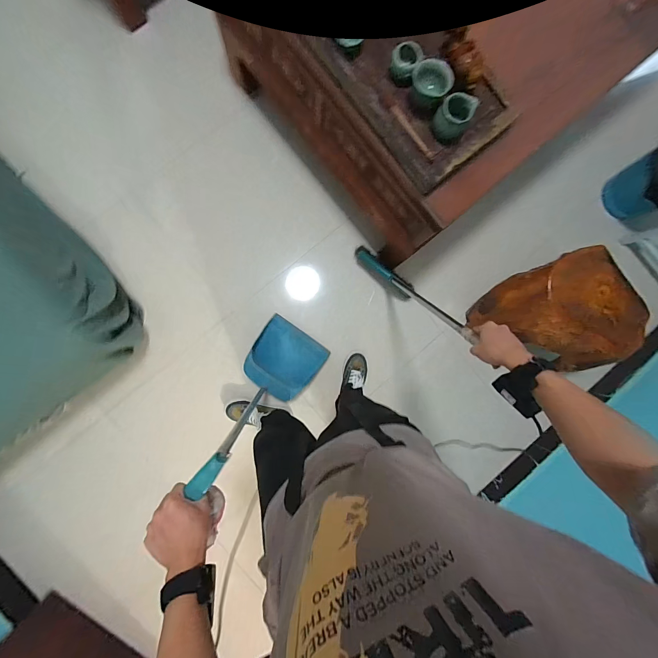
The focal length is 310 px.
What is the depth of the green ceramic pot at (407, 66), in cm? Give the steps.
Edges: (406, 41), (406, 86)
Real span ≈ 10.0 cm
Span in pixels = 86 - 41 = 45 px
Depth = focal length × real span / span in pixels = 310 × 10.0 / 45 = 68.9 cm
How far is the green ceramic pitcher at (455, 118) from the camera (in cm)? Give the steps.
Edges: (469, 94), (440, 142)
Real span ≈ 12.4 cm
Span in pixels = √((469 - 440)² + (142 - 94)²) = 56 px
Depth = focal length × real span / span in pixels = 310 × 12.4 / 56 = 68.6 cm
